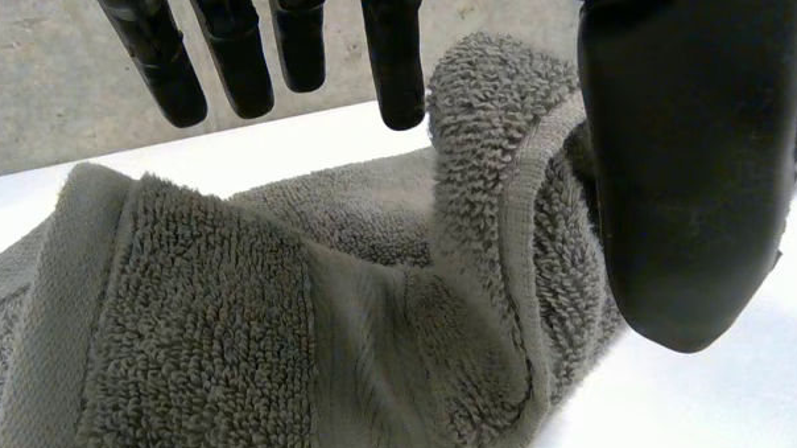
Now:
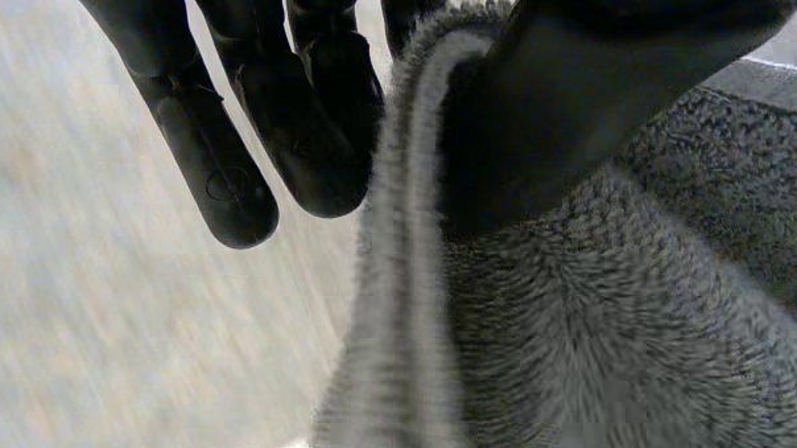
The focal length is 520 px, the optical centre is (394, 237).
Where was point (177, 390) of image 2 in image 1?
[0, 47]
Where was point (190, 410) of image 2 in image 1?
[17, 75]
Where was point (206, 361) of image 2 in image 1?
[40, 24]
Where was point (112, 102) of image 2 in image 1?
out of view
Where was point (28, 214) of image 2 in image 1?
out of view
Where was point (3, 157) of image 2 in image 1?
out of view
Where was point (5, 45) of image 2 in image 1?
out of view
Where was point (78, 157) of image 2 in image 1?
out of view
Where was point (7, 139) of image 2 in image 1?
out of view
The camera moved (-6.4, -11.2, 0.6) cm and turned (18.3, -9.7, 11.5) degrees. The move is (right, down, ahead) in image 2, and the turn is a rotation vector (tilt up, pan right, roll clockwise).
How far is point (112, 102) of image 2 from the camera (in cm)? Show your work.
In image 1: out of view, so can't triangulate
Depth ≈ 57.3 cm
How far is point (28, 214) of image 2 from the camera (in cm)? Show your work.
In image 1: out of view, so can't triangulate
Depth ≈ 53.0 cm
